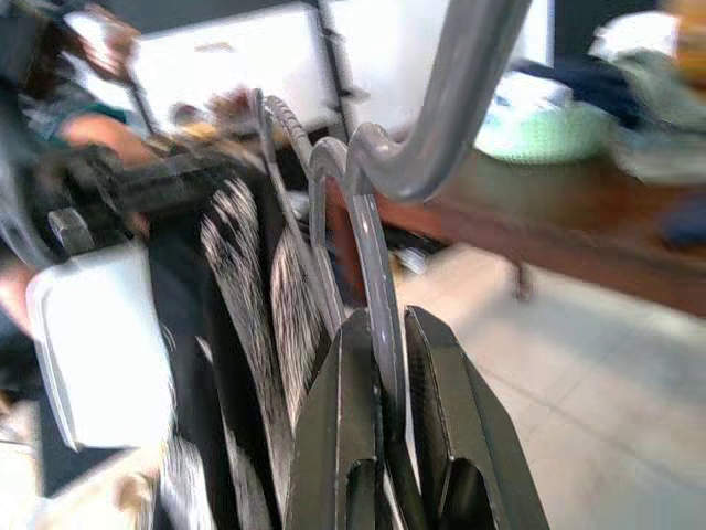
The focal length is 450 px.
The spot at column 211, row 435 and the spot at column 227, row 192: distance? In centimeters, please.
9.2 cm
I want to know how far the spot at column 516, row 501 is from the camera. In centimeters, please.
6.1 cm
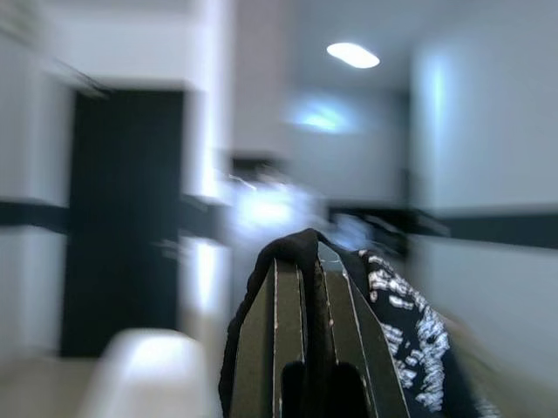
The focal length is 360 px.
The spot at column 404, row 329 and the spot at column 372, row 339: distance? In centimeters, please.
4.9 cm
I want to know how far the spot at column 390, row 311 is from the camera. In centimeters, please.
11.4 cm
